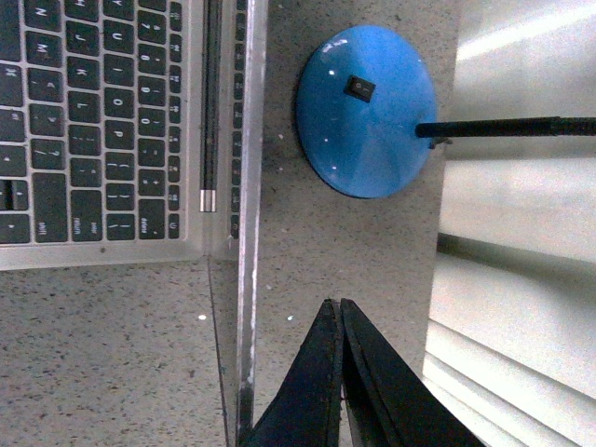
The estimated depth of the point at [34, 327] from the camera is 22.6 cm.
In this photo, of the point at [291, 107] and the point at [452, 182], the more distant one is the point at [452, 182].
The point at [568, 76] lies at roughly 27.9 cm from the camera.
Measured from the camera, the point at [299, 176] is 29.6 cm away.
From the viewpoint, the point at [449, 94] is farther than the point at [198, 423] by approximately 7.5 cm.
The actual distance between the point at [299, 176] and the point at [449, 94] is close to 18.4 cm.
